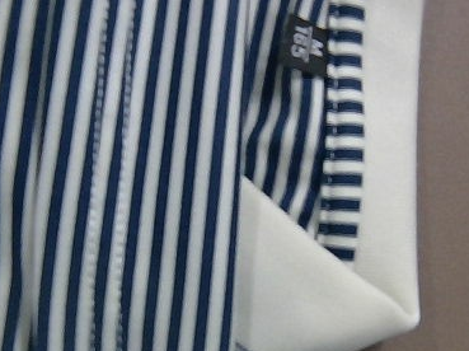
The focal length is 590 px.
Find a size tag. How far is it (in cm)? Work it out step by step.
Position in the image: (303, 40)
Endpoints: (301, 71), (309, 22)
Span in pixels = sqrt((309 - 301)^2 + (71 - 22)^2) = 50 px
Actual span ≈ 1.4 cm
Distance = focal length * actual span / span in pixels = 590 * 1.4 / 50 = 16.5 cm
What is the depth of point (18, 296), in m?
0.143
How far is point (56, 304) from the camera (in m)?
0.138
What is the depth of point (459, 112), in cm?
17.8
